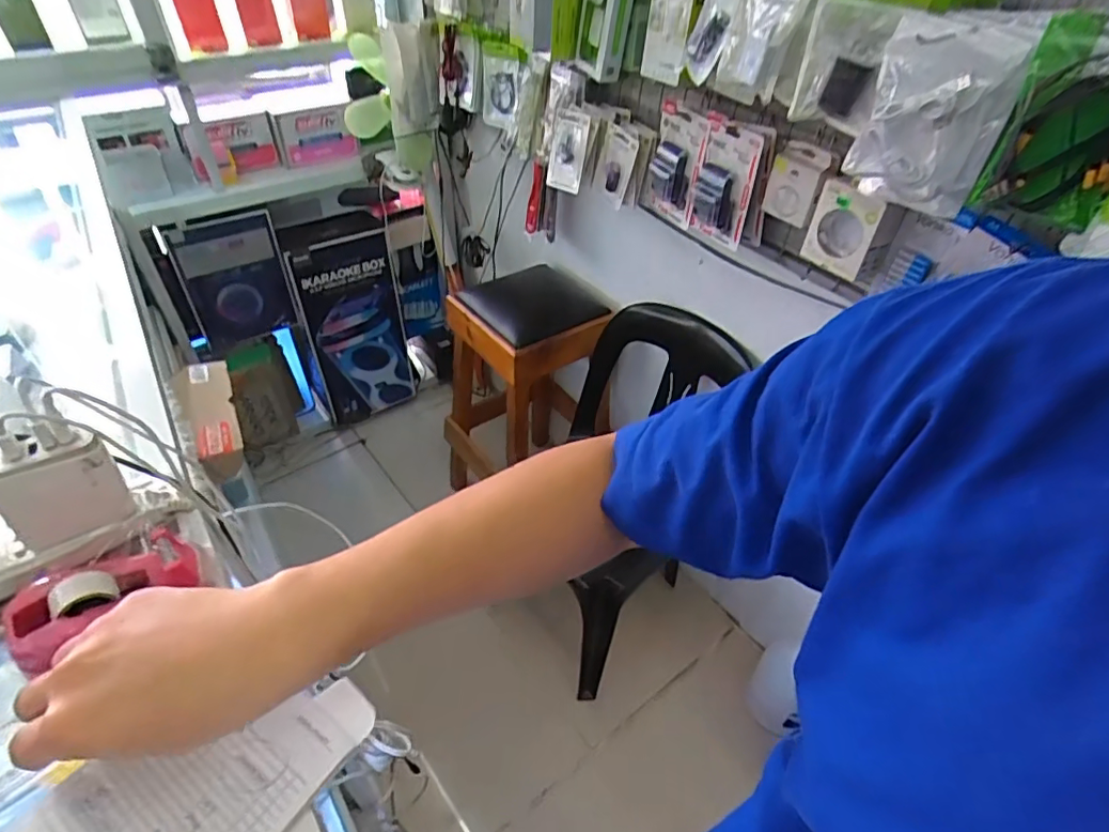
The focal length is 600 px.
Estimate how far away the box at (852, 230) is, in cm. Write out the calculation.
Endpoints: (873, 196), (836, 277)
Real size ≈ 12.4 cm
Size in pixels = sqrt((873 - 836)^2 + (277 - 196)^2) = 89 px
Distance from the camera = focal length * real size / size in pixels = 600 * 12.4 / 89 = 83.6 cm
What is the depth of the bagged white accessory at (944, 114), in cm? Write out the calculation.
Endpoints: (980, 13), (906, 207)
Real size ≈ 21.5 cm
Size in pixels = sqrt((980 - 906)^2 + (207 - 13)^2) = 208 px
Distance from the camera = focal length * real size / size in pixels = 600 * 21.5 / 208 = 62.0 cm
